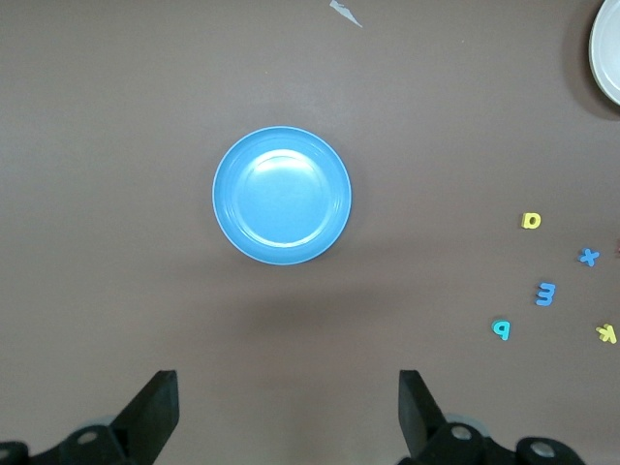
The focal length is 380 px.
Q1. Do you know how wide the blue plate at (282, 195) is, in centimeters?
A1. 19.9 cm.

